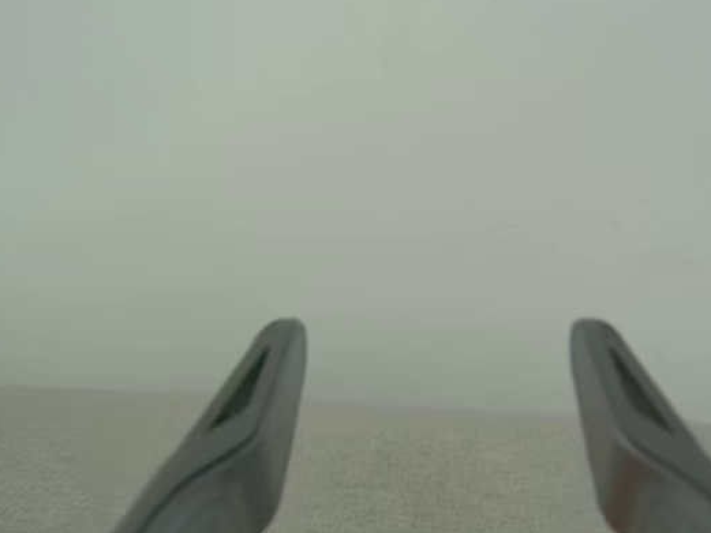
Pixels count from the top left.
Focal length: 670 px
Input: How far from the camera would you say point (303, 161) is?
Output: Point (303, 161) sits about 61.7 cm away.
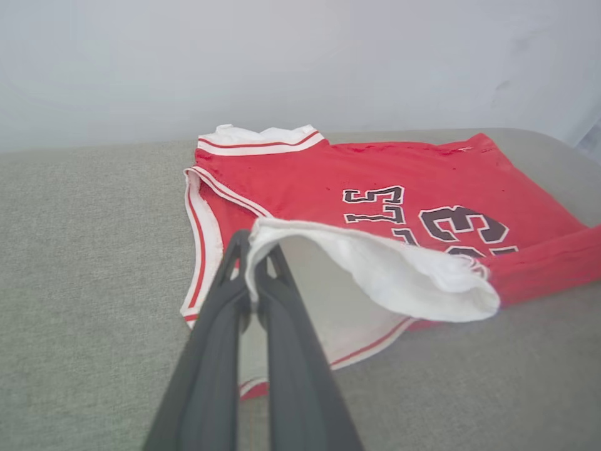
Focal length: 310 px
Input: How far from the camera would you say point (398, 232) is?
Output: Point (398, 232) sits about 30.4 cm away.
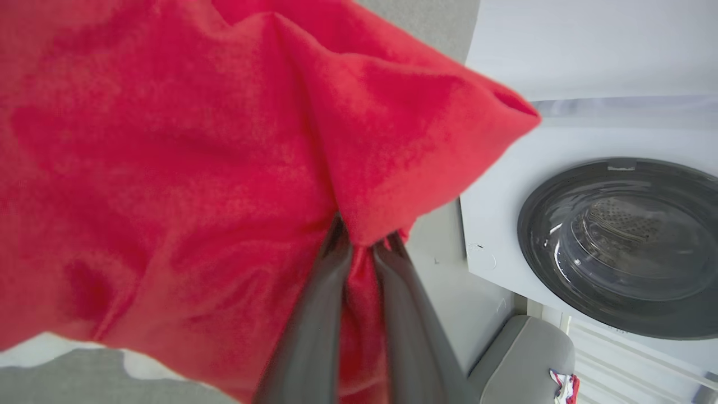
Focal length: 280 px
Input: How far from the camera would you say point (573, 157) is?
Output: Point (573, 157) sits about 56.8 cm away.
